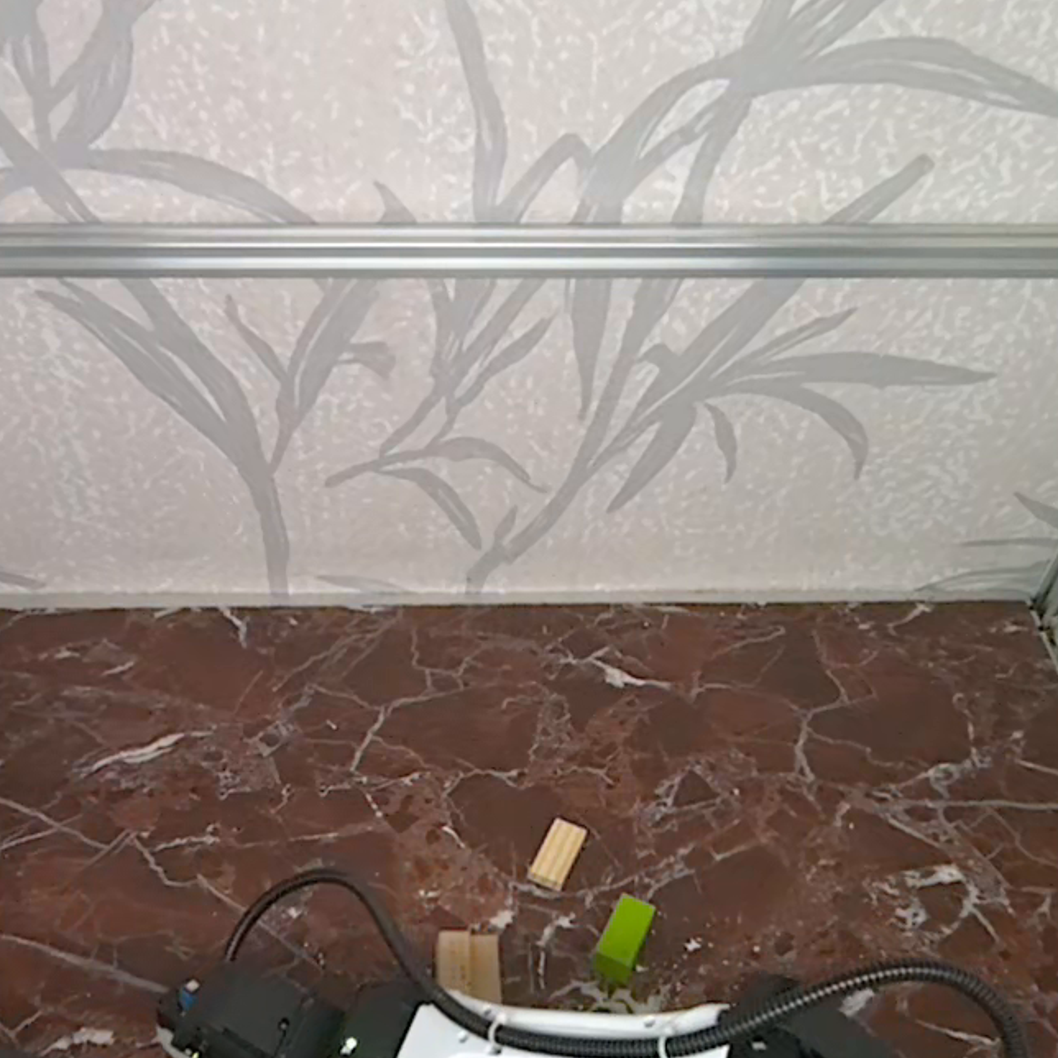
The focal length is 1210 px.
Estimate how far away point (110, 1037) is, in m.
0.944
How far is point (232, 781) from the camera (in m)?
1.099
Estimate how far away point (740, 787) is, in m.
1.098
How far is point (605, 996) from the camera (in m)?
0.962
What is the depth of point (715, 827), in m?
1.069
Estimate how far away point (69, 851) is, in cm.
105.3
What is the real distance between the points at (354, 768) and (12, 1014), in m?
0.356
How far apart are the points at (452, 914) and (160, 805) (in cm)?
28.3
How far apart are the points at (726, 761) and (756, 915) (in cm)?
16.7
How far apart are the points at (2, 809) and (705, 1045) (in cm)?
75.0
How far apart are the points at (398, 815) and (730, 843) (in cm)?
29.3
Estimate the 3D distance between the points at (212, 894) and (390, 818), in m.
0.168
